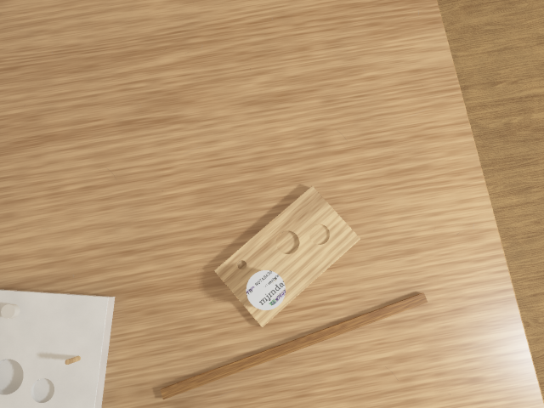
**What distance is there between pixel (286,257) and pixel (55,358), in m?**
~0.251 m.

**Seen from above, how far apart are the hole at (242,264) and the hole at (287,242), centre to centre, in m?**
~0.053 m.

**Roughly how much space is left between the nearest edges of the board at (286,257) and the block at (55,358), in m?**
~0.109 m.

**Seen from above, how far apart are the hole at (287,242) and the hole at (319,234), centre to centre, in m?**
~0.035 m.

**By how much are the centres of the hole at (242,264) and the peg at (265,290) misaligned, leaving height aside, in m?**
~0.036 m.

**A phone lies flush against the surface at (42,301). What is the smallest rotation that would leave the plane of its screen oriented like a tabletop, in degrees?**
~0°.

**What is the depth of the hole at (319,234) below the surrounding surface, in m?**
~0.003 m.

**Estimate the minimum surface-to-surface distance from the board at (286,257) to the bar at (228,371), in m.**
~0.023 m.

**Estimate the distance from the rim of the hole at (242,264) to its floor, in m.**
~0.005 m.

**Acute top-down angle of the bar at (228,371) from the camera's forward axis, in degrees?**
~70°.

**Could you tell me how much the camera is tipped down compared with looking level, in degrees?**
~79°.

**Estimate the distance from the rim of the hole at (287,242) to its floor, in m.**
~0.005 m.

